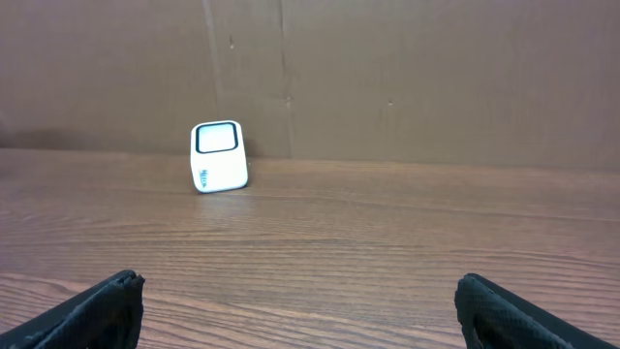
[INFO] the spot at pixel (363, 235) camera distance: 41cm.
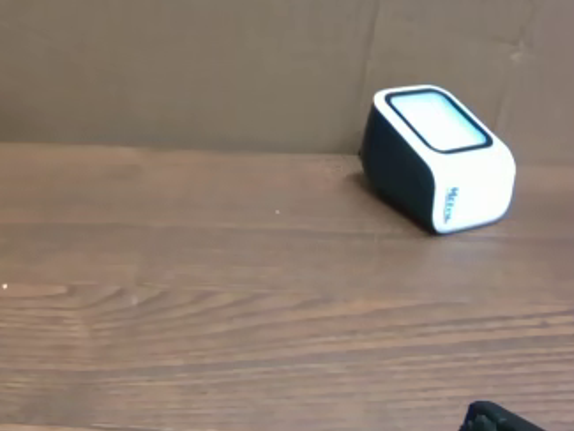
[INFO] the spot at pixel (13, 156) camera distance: 56cm.
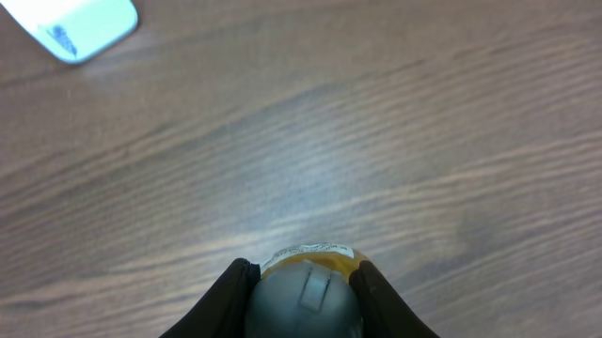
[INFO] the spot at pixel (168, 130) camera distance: 29cm.
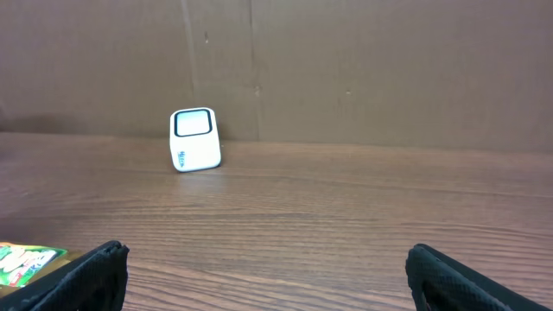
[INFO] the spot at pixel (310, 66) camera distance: 56cm.
